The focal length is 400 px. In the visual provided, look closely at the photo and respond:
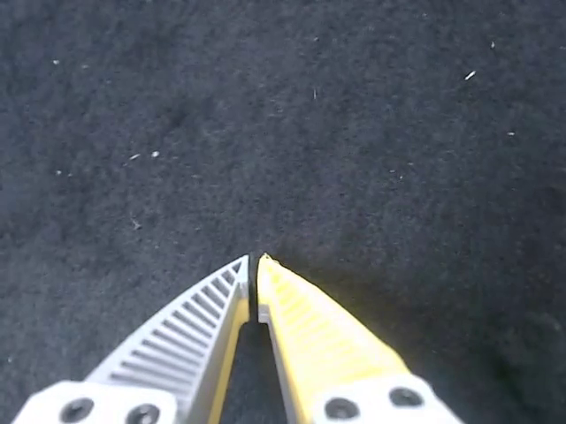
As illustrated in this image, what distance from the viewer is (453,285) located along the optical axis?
13.1cm

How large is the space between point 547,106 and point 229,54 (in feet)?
0.367

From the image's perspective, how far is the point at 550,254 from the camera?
132mm

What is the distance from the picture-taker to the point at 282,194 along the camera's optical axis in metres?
0.137

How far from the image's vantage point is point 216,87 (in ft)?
0.468

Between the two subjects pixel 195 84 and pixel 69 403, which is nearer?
pixel 69 403

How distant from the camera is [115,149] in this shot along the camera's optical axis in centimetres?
14.1

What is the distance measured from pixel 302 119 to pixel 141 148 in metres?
0.057

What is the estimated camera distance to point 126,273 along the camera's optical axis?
135mm

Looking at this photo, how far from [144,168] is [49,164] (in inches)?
1.31

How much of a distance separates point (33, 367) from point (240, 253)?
7.7 centimetres

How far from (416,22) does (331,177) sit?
0.210 ft

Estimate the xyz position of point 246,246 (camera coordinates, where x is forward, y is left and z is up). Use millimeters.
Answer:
(135, 9, -13)

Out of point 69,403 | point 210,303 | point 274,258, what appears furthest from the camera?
point 274,258

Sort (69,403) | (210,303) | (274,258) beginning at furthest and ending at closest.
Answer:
(274,258)
(210,303)
(69,403)

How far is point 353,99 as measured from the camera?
0.461ft

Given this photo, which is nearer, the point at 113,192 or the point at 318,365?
the point at 318,365

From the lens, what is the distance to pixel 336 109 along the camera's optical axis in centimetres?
14.0

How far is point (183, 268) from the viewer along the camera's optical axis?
0.135m

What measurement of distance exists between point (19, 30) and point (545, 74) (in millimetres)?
189

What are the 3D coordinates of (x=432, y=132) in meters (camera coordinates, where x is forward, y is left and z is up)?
(0.138, -0.054, 0.025)

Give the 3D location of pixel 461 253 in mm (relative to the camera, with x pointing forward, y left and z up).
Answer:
(133, -62, -15)
